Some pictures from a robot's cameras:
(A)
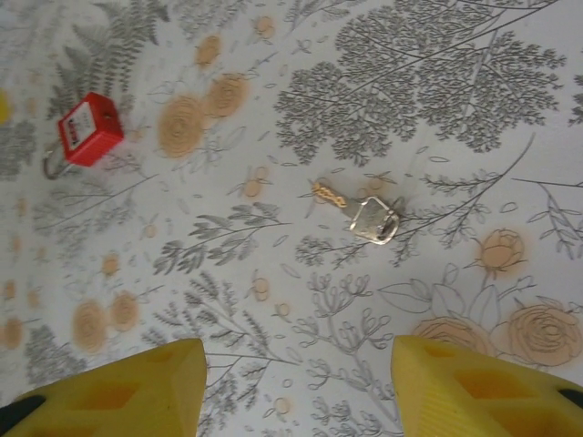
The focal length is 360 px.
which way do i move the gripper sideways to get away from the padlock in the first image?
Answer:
Right
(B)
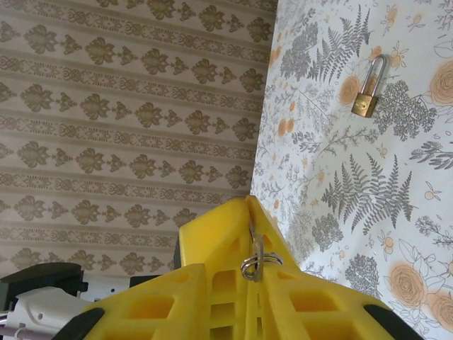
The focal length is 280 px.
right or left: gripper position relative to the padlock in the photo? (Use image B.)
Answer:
Left
